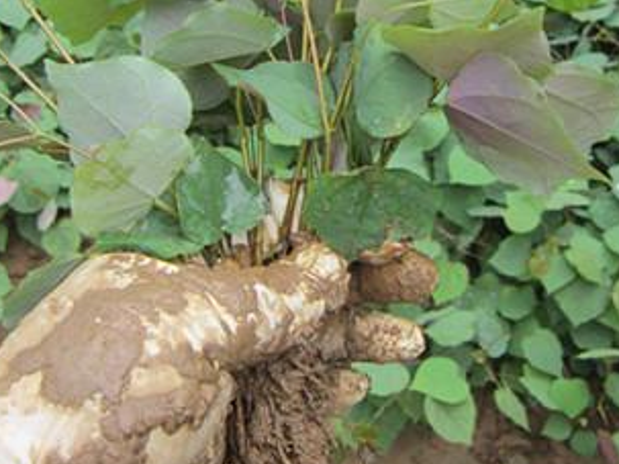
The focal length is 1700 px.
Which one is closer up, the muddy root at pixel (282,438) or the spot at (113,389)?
That's the spot at (113,389).
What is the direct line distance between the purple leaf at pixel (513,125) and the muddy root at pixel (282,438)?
About 20.7 centimeters, straight-line.
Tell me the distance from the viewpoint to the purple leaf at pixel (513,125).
It's roughly 69.6 centimeters from the lens.
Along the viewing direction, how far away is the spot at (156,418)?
Estimated at 66.3 centimeters.
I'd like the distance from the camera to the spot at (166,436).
Roughly 66.9 centimeters from the viewpoint.
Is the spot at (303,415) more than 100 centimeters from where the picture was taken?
no
